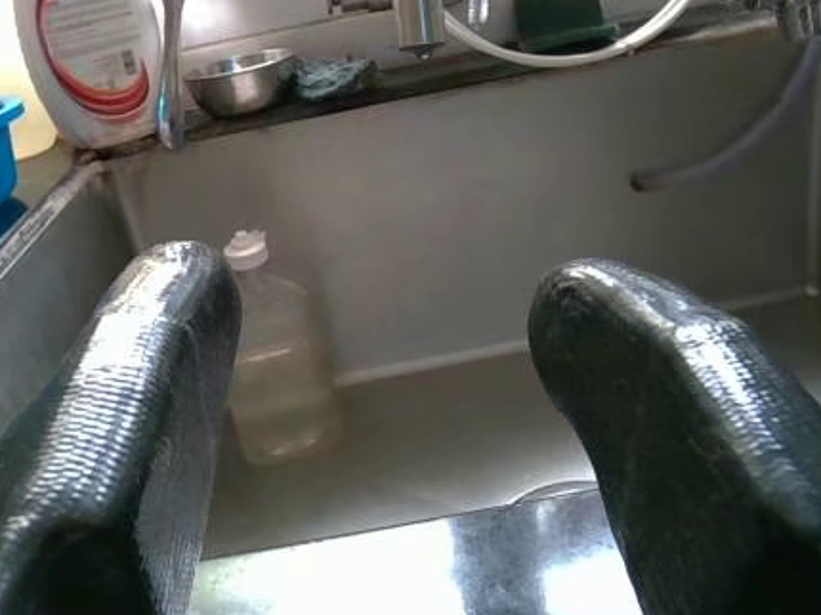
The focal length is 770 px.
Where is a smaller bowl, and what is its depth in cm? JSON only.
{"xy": [237, 86], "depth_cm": 53.8}
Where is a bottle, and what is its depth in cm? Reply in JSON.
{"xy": [285, 407], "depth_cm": 54.4}
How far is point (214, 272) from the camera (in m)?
0.093
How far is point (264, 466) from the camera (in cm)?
54.7
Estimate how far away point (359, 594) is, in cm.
12.7
